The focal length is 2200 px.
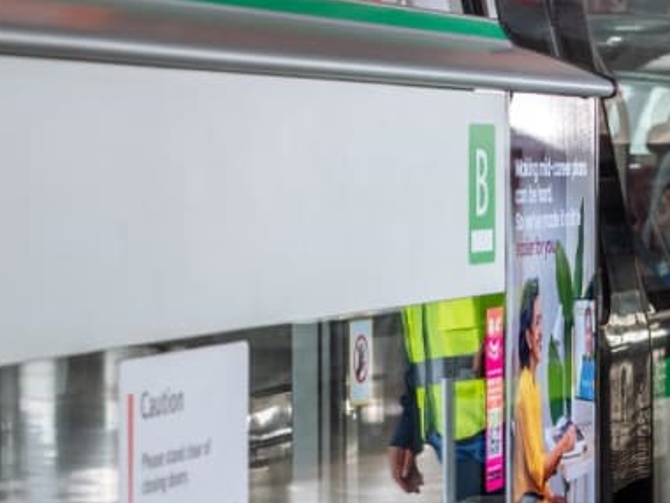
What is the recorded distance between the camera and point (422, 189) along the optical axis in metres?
3.02

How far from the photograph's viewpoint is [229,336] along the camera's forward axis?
272cm

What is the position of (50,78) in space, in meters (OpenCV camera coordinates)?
(-0.28, -0.17, 2.25)

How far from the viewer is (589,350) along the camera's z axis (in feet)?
11.9

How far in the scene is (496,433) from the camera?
10.9 feet

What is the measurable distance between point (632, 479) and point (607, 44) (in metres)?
1.28

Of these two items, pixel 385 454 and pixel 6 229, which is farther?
pixel 385 454

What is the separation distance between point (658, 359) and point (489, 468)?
231cm

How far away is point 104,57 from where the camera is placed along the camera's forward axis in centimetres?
230

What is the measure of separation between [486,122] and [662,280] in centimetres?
261

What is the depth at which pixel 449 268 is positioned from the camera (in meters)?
3.09

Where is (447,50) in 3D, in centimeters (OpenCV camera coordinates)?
(16, -28, 310)

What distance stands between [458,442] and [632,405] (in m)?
2.14

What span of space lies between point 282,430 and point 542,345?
2.30ft

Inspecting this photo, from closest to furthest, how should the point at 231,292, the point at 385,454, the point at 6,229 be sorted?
the point at 6,229 → the point at 231,292 → the point at 385,454

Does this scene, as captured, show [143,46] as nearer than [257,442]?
Yes

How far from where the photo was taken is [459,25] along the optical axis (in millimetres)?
3257

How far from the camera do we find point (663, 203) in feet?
19.8

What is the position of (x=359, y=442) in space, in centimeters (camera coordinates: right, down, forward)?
(3, 27, 307)

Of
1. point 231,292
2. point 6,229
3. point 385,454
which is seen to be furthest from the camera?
point 385,454

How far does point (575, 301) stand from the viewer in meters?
3.58

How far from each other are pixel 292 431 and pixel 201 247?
1.59 ft

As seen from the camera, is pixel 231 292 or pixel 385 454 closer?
pixel 231 292
